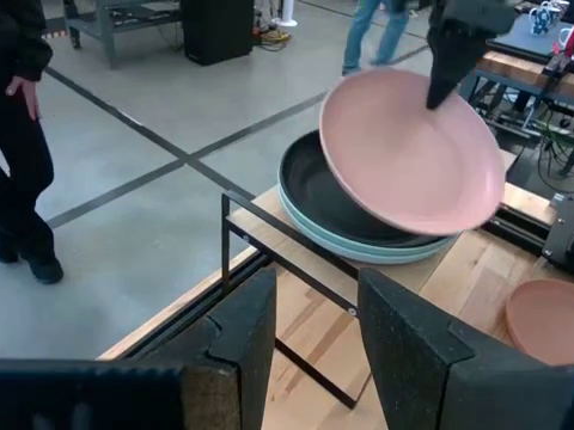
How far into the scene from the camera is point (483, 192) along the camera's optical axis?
14.88 inches

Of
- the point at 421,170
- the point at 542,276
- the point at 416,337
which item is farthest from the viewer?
the point at 542,276

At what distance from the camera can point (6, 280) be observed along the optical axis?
1.52m

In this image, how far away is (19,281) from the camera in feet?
4.99

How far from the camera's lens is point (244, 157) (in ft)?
7.73

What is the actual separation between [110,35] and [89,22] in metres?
0.29

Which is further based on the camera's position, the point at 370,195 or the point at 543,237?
the point at 543,237

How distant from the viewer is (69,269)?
1589mm

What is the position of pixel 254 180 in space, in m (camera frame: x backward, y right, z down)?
(-2.181, -0.184, -0.192)

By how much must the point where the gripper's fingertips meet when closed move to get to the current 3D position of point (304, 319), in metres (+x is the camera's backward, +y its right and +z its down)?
(-0.386, 0.012, 0.114)

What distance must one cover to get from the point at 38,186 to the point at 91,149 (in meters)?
1.06

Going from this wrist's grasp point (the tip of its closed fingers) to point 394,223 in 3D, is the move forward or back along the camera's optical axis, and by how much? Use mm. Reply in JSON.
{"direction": "forward", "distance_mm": 220}

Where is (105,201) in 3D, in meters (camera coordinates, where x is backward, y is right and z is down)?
(-1.939, -0.910, -0.069)

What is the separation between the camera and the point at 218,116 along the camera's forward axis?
8.959ft

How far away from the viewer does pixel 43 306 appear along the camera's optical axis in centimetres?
144.4

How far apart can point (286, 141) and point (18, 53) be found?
5.587 feet

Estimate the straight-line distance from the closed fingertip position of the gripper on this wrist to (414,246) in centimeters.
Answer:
26.6

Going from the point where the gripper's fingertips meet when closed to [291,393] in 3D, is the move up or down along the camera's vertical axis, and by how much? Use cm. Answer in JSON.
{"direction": "down", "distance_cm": 17.6}

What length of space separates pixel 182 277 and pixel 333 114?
1.36 meters

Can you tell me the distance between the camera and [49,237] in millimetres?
1458

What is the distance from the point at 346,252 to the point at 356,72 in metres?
0.19

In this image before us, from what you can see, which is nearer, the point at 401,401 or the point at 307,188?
the point at 401,401

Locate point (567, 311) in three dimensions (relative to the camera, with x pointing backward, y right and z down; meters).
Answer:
(-0.541, 0.397, 0.136)

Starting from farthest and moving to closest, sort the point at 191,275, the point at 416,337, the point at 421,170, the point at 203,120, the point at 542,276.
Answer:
1. the point at 203,120
2. the point at 191,275
3. the point at 542,276
4. the point at 421,170
5. the point at 416,337

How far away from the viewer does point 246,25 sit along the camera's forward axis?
137.87 inches

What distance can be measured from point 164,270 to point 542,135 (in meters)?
2.11

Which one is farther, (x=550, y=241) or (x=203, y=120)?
(x=203, y=120)
